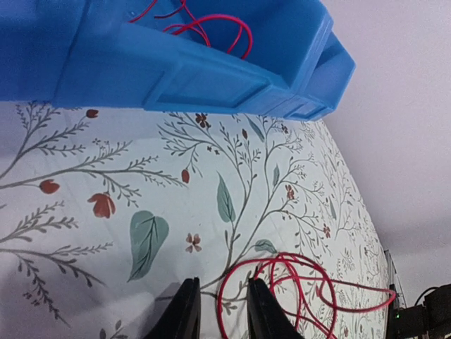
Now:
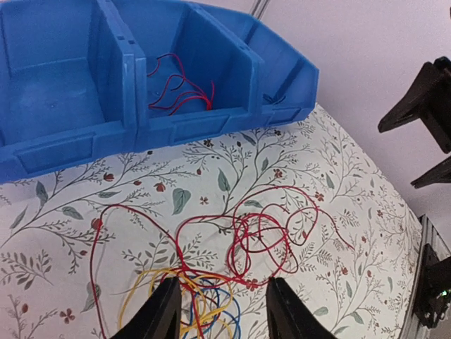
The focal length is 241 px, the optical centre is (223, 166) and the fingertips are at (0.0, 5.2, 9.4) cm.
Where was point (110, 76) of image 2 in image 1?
out of view
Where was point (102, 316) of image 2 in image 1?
out of view
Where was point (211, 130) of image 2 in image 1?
[227, 99]
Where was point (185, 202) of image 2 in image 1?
[157, 247]
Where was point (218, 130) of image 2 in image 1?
[236, 103]
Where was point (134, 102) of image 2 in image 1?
out of view
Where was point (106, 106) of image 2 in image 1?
out of view
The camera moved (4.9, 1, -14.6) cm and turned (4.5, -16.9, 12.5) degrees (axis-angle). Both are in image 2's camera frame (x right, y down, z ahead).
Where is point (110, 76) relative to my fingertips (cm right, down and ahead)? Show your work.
Same point in image 1: out of view, so can't triangulate
Depth by eye ≈ 21.0 cm
Right of the camera ≈ -11.2 cm
Down from the camera ≈ -8.9 cm
Offset = (right, down, depth) − fingertips = (-11.2, -8.9, 21.0) − (0.0, 5.2, 9.4) = (-11.2, -14.1, 11.6) cm
Between the fingers? no
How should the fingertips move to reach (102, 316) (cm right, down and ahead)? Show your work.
Same point in image 1: out of view, so can't triangulate
Depth by eye ≈ 15.1 cm
Right of the camera ≈ -9.7 cm
Down from the camera ≈ 12.1 cm
Offset = (right, down, depth) − fingertips = (-9.7, 12.1, 15.1) − (0.0, 5.2, 9.4) = (-9.7, 6.9, 5.7) cm
Between the fingers? no
